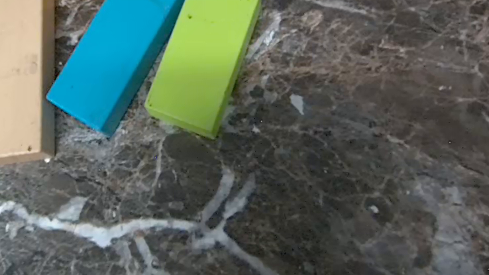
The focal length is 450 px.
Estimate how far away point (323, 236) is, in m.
0.17
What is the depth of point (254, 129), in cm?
18.5
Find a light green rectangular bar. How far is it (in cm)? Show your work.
Position in the image: (203, 54)
Endpoints: (168, 41), (240, 67)
Size in the image = √((240 − 168)² + (67 − 41)²) = 77 px
True size ≈ 3.2 cm
Distance = focal length × true size ÷ size in the image = 450 × 3.2 ÷ 77 = 18.7 cm
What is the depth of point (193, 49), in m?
0.18
